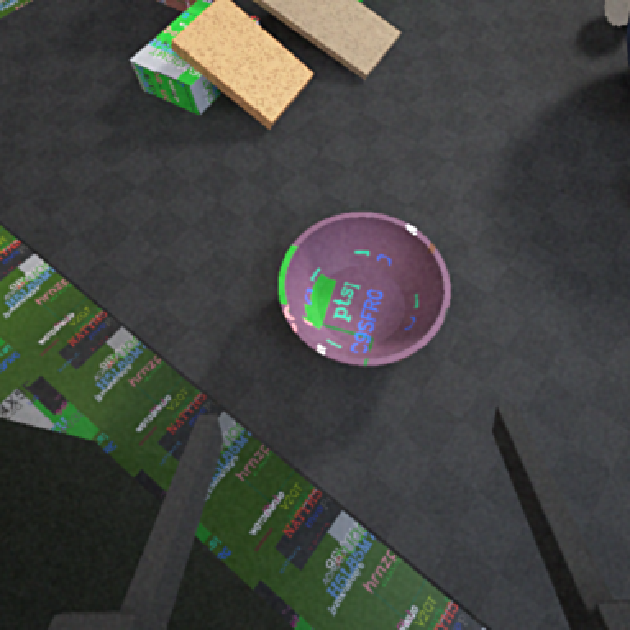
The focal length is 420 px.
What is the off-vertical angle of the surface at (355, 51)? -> About 75 deg
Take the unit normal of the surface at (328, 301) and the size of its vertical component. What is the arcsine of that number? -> About 90 deg
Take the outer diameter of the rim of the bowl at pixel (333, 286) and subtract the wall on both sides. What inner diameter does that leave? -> About 0.091 metres
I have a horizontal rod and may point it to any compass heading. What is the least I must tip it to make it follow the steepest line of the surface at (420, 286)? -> About 53 deg
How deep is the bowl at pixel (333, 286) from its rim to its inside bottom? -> About 0.029 metres
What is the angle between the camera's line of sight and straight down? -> About 24 deg
